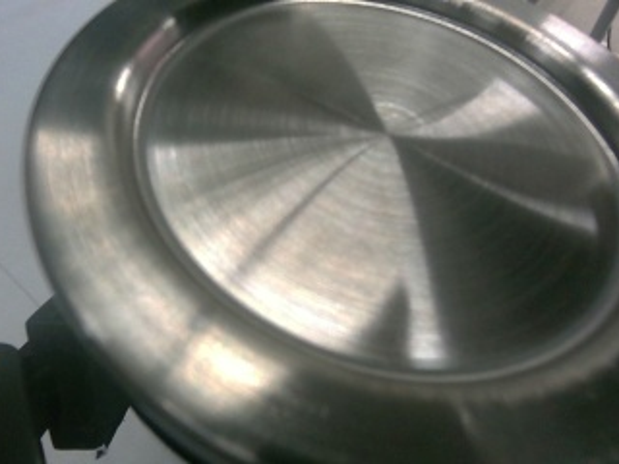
[INFO] pixel (10, 57) depth from viewpoint: 306mm
[INFO] distance pixel (47, 18) to pixel (4, 60): 69mm
[INFO] Distance (pixel (10, 57), pixel (12, 169)): 137mm
